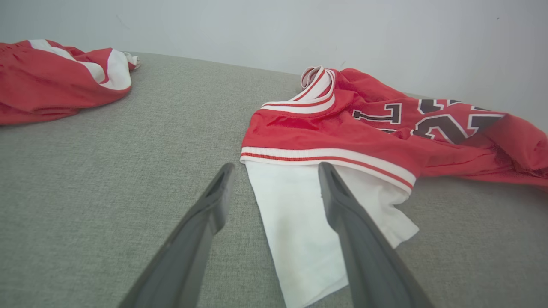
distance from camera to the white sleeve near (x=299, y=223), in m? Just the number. 0.162
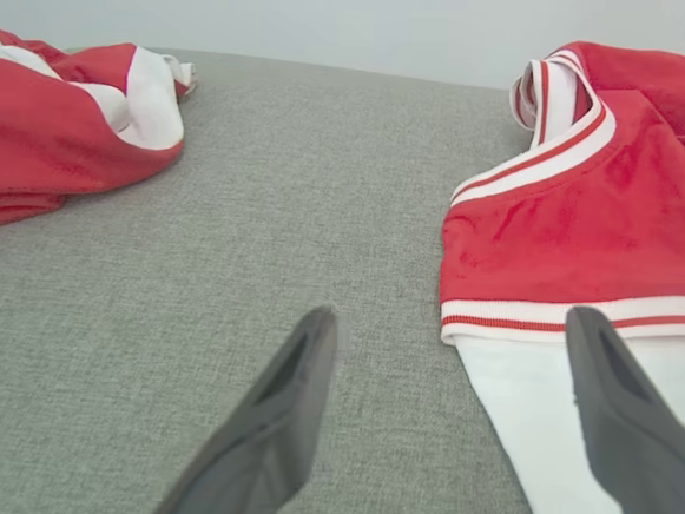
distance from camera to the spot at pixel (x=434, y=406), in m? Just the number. 0.184
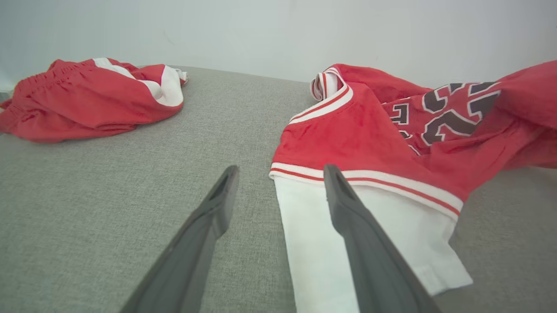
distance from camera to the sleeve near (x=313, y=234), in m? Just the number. 0.164
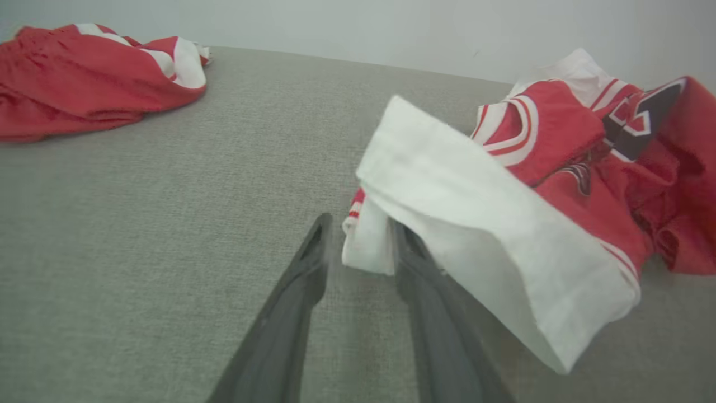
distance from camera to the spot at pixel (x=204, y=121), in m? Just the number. 0.220
